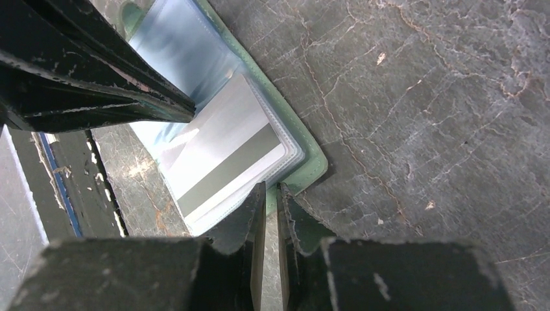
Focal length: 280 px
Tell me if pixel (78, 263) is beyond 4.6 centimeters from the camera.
Nope
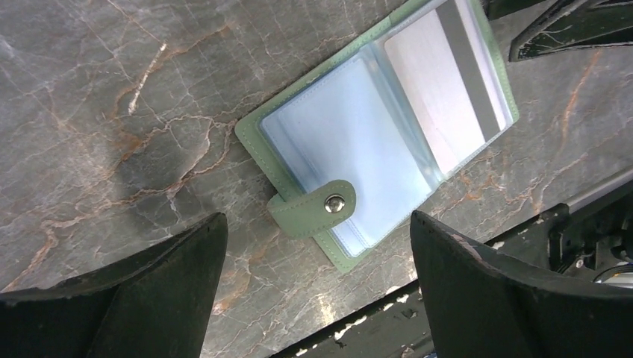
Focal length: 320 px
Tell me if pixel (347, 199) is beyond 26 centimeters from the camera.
Nope
